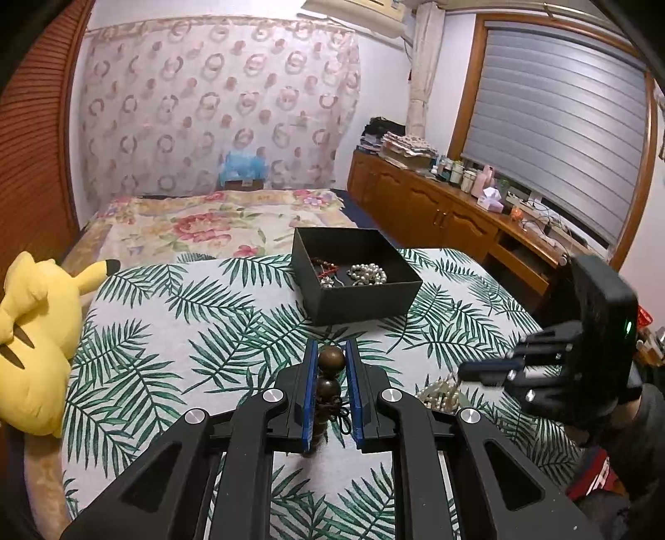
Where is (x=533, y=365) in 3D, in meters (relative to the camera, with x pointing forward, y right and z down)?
(0.175, 0.189, 0.077)

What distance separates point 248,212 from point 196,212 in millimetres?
261

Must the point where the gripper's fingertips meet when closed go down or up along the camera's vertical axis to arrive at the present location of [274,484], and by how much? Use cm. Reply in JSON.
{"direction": "down", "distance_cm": 11.4}

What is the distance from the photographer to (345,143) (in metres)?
2.048

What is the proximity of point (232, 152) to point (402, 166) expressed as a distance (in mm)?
1300

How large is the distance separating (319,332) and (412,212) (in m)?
1.574

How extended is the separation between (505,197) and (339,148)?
1429 millimetres

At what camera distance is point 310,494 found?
5.55 inches

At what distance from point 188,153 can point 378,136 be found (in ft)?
5.022

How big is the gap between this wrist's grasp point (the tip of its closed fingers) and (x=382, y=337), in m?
0.166

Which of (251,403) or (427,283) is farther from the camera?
(427,283)

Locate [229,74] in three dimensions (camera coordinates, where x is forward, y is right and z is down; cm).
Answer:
(129.2, -75.5, -152.4)

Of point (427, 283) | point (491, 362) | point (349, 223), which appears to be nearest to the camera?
point (491, 362)

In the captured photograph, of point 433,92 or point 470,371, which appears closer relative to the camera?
point 470,371

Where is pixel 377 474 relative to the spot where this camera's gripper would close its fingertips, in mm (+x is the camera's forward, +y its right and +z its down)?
(30, 36, 119)

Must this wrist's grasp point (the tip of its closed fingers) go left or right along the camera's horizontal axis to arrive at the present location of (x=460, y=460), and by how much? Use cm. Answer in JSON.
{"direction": "right", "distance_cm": 3.7}

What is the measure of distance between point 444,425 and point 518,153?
1.931 meters

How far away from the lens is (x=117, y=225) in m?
0.805

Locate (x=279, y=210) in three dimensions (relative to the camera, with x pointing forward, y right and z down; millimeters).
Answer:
(1221, -263, -361)

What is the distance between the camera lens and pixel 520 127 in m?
1.143

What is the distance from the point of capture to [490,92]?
1.229 meters

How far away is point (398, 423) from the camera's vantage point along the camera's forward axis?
0.217 feet

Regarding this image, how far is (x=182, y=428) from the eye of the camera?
0.058 metres

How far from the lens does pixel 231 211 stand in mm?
1128

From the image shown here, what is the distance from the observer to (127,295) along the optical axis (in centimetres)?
24.7

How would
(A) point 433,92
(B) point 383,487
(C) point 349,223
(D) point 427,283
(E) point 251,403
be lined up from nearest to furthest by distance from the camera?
(E) point 251,403 → (B) point 383,487 → (D) point 427,283 → (C) point 349,223 → (A) point 433,92
